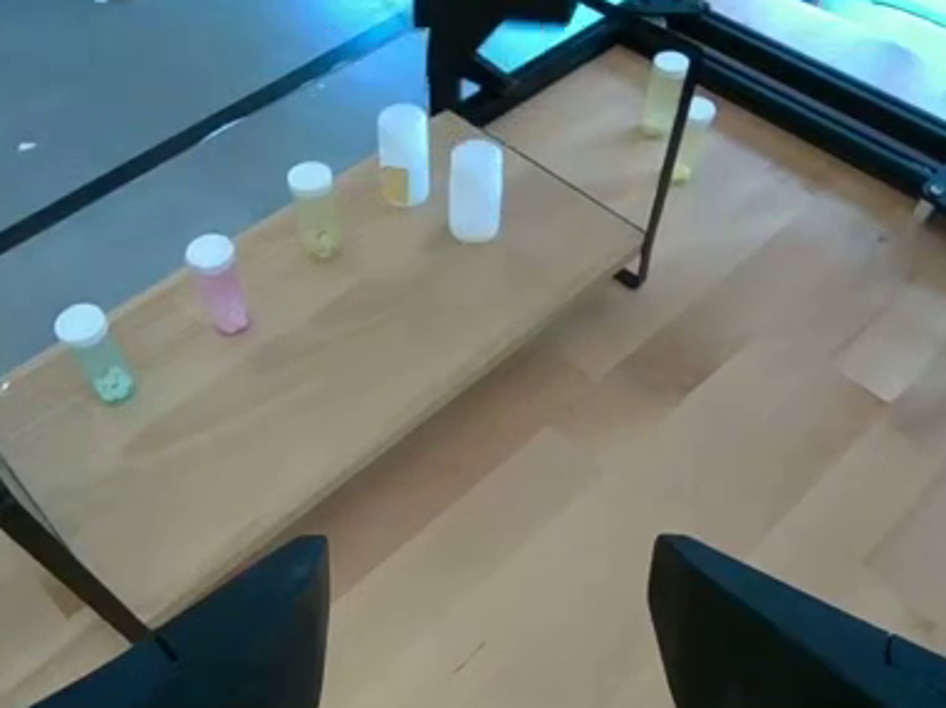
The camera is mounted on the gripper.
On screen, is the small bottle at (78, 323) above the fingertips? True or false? true
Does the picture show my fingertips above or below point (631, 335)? below
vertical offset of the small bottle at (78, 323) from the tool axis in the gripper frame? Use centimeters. down by 3.2
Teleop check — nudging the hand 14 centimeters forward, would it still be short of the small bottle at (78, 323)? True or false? true
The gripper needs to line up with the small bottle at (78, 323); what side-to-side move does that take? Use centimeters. left by 19.3
